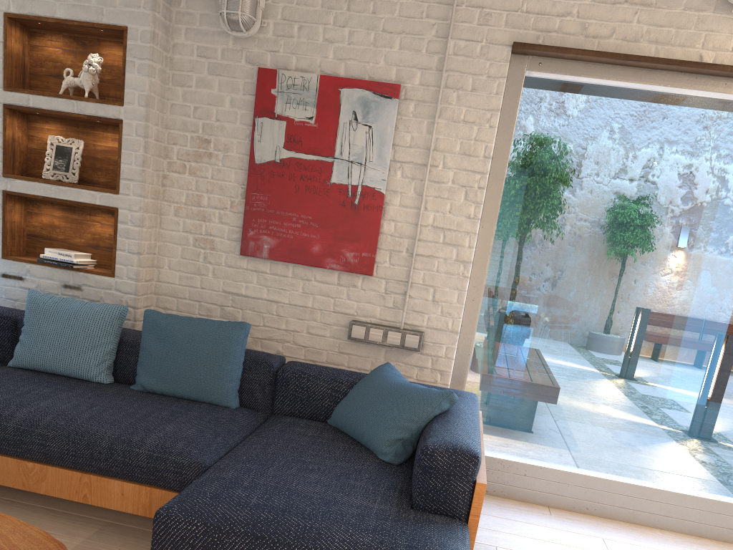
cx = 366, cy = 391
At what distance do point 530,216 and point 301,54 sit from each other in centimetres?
144

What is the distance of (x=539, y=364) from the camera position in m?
3.42

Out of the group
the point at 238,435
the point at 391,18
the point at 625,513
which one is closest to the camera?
the point at 238,435

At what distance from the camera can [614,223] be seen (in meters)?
3.20

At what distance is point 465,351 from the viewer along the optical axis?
340cm

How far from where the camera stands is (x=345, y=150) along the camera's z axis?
321cm

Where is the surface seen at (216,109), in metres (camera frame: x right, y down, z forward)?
(-0.80, -1.49, 3.31)

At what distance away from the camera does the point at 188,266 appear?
352 centimetres

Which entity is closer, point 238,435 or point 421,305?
point 238,435

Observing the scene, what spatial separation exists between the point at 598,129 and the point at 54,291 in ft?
9.92

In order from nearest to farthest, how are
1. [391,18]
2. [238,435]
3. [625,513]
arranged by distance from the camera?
[238,435], [391,18], [625,513]

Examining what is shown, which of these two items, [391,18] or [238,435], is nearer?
[238,435]

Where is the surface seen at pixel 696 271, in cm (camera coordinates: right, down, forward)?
(169, -61, 319)

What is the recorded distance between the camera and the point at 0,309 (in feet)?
10.9

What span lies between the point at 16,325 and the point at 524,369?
2.73 m

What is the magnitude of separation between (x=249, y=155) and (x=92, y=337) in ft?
4.13

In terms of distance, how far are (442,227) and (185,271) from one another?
57.5 inches

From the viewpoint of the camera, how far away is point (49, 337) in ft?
10.0

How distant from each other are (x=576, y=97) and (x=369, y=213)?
3.84ft

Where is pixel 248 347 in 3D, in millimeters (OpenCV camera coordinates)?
(-676, -249, 3563)

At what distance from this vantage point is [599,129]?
123 inches

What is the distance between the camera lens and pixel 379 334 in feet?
10.9
